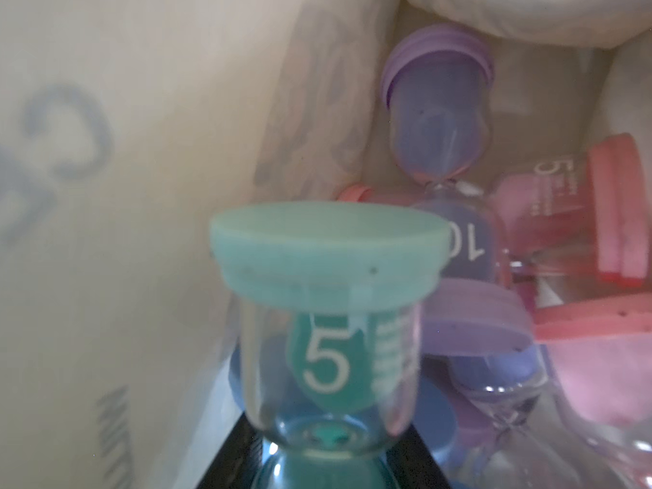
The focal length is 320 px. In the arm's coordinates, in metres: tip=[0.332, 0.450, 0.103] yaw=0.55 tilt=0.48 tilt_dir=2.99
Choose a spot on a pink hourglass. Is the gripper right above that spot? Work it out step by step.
Pink hourglass: at (635, 400)
Going straight down, the gripper lands at: (334, 425)
Offset right in the picture ≈ 0.080 m
Offset up in the picture ≈ 0.010 m
Picture right, in the arm's axes = (cos(yaw), sin(yaw)) = (cos(0.55), sin(0.55)) = (0.853, 0.523)
Picture up, in the arm's axes = (-sin(yaw), cos(yaw)) = (-0.523, 0.853)
Move = offset right × picture right + offset up × picture up = 0.080 × (0.853, 0.523) + 0.010 × (-0.523, 0.853) = (0.063, 0.050) m
New position = tip + move = (0.332, 0.450) + (0.063, 0.050) = (0.395, 0.500) m
Length of the move = √(0.063² + 0.050²) = 0.080 m
Lined up (within 0.02 m)? 0.080 ≥ 0.02, so no
